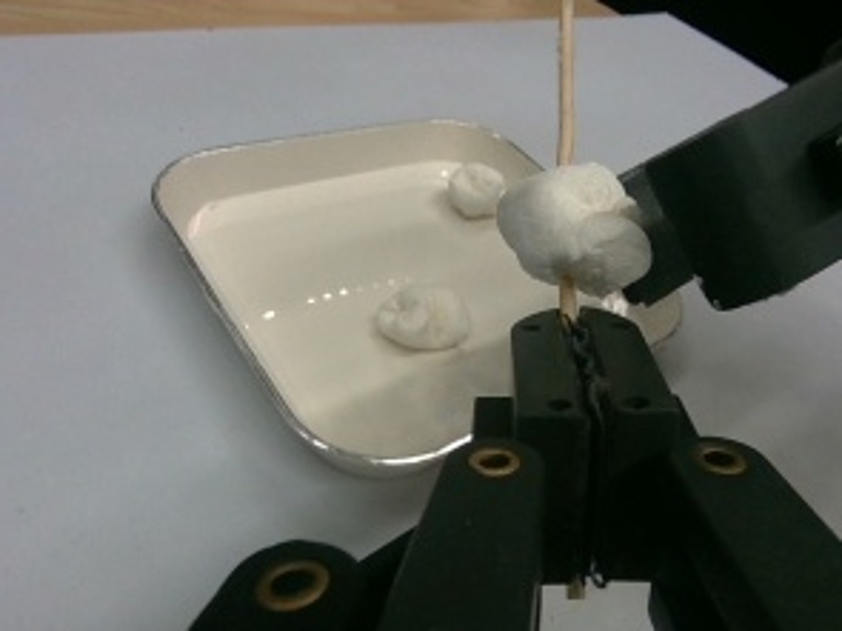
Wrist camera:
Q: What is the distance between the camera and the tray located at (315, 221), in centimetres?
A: ~23.9 cm
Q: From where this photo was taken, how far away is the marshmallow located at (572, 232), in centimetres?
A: ~10.2 cm
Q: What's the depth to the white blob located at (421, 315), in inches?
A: ~7.9 in
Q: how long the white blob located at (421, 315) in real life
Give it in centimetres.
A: ~2.9 cm
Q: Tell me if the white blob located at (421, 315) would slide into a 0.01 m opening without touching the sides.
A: no
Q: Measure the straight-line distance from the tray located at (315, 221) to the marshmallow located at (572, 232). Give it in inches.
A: ~6.4 in
